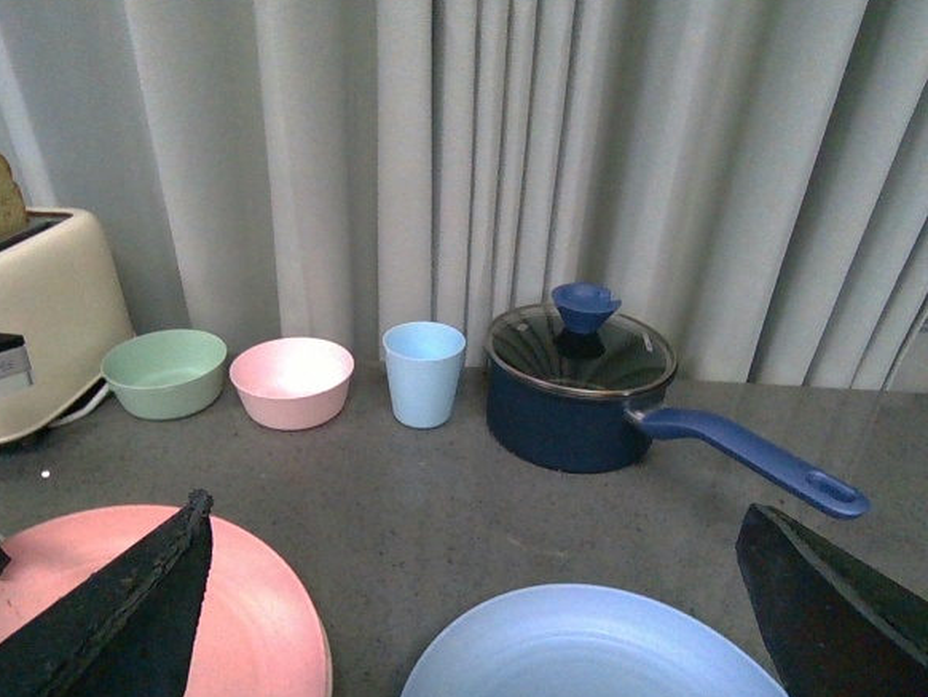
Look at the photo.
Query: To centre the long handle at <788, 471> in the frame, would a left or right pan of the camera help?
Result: right
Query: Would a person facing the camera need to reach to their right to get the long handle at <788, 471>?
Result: no
